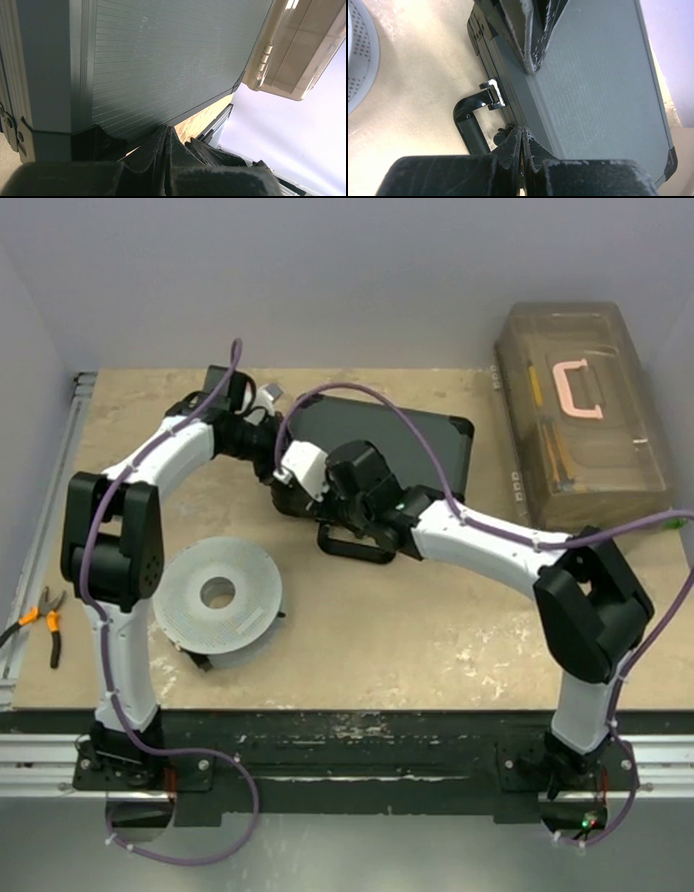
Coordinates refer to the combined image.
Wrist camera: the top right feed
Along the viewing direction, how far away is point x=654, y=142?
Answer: I'd say 24.5 cm.
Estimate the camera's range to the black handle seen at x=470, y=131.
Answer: The black handle seen at x=470, y=131 sits about 22.0 cm away.
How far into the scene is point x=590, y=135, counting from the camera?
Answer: Looks like 19.5 cm.
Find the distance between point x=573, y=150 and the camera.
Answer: It's 18.6 cm away.
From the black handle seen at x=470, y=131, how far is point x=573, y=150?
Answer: It's about 12.4 cm.
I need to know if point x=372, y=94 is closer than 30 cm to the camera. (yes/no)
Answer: Yes.
